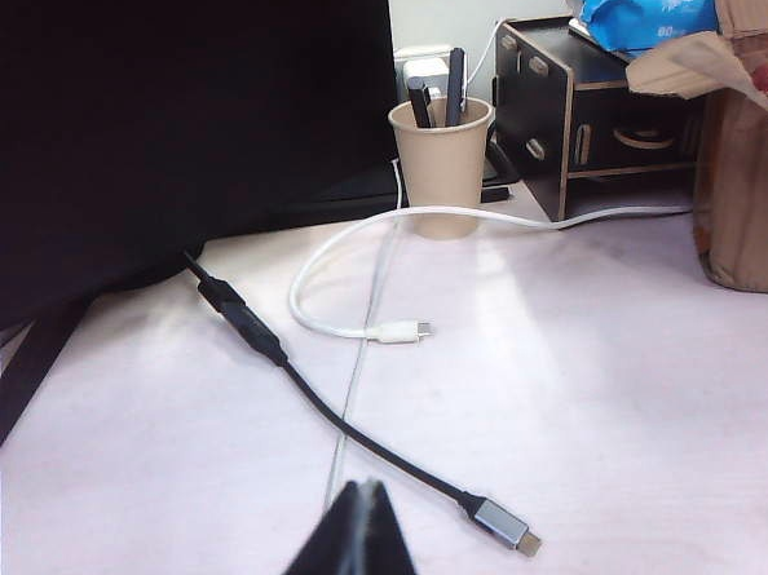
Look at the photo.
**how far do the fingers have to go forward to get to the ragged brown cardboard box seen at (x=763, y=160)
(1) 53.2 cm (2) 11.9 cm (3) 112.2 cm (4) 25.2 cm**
4

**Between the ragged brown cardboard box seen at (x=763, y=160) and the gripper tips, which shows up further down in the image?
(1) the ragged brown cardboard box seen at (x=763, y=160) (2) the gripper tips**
2

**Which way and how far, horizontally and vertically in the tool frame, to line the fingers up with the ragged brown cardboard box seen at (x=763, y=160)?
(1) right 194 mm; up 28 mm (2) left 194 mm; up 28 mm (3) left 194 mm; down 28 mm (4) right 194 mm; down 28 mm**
4

